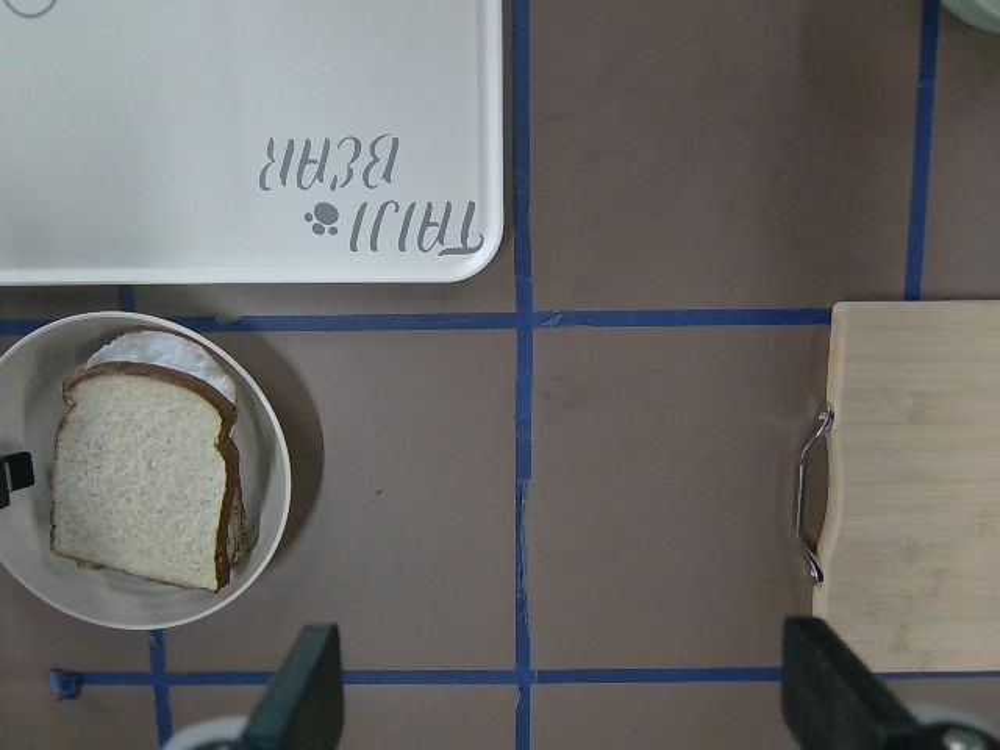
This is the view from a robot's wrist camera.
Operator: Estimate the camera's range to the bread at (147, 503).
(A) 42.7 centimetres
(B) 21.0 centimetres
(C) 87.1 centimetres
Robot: A
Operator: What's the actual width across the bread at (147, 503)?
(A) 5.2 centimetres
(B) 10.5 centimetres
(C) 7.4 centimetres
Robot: B
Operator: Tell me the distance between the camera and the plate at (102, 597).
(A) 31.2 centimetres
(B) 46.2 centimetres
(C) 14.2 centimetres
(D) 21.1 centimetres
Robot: B
